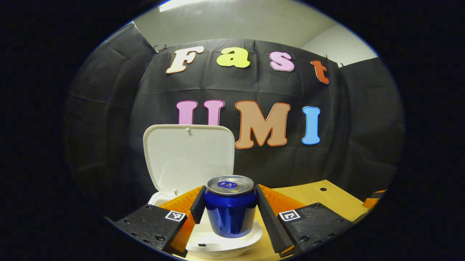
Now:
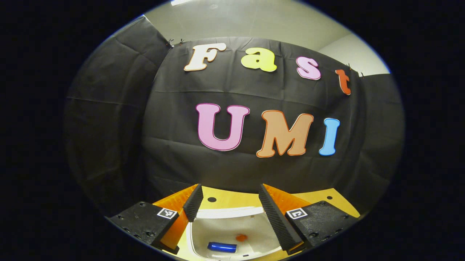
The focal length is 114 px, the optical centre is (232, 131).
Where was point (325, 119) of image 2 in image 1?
[304, 108]
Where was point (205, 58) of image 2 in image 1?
[185, 60]
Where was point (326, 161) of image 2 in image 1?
[312, 151]
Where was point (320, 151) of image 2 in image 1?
[303, 140]
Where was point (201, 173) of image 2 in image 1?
hidden
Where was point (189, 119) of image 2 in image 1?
[170, 117]
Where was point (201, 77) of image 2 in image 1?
[181, 78]
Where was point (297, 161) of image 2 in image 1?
[280, 151]
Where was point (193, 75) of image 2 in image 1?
[174, 76]
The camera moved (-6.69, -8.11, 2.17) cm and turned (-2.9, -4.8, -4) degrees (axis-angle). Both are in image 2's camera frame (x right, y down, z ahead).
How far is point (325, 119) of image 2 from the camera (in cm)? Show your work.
Match in image 1: (304, 108)
Lens distortion: too large to triangulate
Depth by eye: about 53.2 cm
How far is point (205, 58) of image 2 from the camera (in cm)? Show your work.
Match in image 1: (185, 60)
Lens distortion: too large to triangulate
Depth by eye: about 60.2 cm
